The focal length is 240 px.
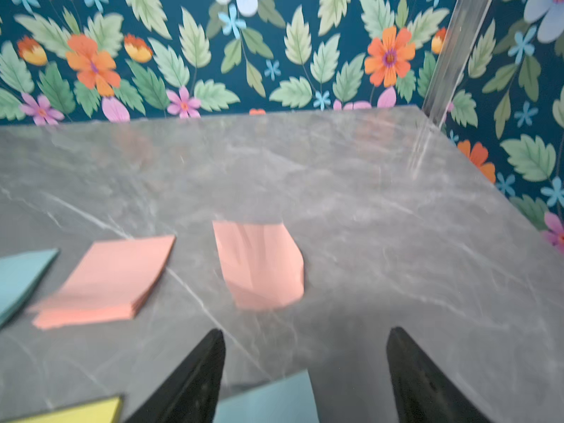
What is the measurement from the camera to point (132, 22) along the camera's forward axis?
0.371 meters

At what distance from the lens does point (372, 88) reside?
1.374 ft

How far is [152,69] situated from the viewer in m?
0.408

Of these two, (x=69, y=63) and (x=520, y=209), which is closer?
(x=520, y=209)

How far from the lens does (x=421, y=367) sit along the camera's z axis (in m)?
0.070

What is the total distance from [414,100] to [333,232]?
14.02 inches

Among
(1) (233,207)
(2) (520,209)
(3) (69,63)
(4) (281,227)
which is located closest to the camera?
(4) (281,227)

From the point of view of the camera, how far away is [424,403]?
0.218 ft

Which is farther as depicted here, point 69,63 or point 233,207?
point 69,63

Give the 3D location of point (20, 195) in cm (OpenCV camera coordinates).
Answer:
(-30.3, -1.8, 30.0)

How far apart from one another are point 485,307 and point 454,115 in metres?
0.352

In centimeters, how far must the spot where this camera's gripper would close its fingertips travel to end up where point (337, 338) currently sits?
8.8

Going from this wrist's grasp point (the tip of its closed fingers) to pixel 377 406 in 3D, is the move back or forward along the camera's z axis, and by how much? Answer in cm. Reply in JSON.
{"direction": "forward", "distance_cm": 4.7}

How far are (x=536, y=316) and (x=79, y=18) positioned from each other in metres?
0.631

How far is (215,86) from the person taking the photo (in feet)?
1.385

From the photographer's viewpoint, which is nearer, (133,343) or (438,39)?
(133,343)

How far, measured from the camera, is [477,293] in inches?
7.21

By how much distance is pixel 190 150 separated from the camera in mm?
351

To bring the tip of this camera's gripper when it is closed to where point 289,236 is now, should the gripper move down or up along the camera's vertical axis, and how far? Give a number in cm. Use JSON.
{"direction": "up", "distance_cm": 2.7}

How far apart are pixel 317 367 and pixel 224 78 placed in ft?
1.382

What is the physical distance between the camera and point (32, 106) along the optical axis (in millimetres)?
440

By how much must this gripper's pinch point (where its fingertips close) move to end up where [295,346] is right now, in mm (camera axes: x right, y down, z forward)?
(3, 40, 73)

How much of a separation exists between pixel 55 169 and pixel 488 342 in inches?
19.49

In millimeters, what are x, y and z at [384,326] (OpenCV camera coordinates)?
(77, 79, 173)

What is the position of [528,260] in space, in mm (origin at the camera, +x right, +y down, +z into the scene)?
(224, 42, 200)

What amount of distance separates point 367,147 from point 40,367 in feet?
1.226

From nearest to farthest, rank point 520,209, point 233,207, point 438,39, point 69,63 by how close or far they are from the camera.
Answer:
point 233,207 < point 520,209 < point 438,39 < point 69,63
